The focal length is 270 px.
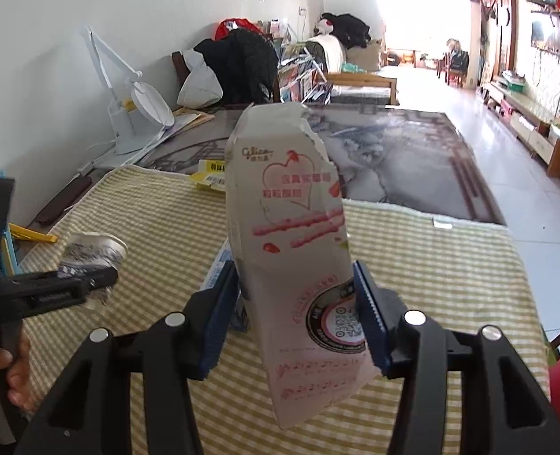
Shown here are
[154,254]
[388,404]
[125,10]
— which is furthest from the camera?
[125,10]

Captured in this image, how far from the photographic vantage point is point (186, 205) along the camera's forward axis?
1.302 ft

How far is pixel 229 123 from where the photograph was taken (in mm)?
658

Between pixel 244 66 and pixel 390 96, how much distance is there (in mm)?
1336

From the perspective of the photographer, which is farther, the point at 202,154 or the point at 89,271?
the point at 202,154

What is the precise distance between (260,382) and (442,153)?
47.5cm

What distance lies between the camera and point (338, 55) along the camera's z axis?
228.1cm

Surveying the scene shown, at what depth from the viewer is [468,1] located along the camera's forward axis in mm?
2420

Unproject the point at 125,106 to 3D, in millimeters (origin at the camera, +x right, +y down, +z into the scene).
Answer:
(-416, -305, 585)

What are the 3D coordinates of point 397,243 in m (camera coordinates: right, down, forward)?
(0.133, 0.020, 0.289)

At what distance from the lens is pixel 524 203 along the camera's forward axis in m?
1.28

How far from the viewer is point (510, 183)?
1459 millimetres

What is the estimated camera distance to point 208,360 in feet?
0.24

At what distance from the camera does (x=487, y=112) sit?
249.9 centimetres

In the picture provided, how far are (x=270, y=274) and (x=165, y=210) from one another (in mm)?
343

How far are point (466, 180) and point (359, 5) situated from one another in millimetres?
3586

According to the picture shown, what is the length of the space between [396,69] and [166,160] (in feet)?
16.11

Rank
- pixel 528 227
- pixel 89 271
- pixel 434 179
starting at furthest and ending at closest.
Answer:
pixel 528 227
pixel 434 179
pixel 89 271

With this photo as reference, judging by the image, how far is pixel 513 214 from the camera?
1.24 metres

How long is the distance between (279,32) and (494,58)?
12.105 ft

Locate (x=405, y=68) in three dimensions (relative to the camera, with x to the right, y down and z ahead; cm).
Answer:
(227.0, -284.7, 394.7)

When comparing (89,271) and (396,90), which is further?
(396,90)

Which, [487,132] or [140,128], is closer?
[140,128]
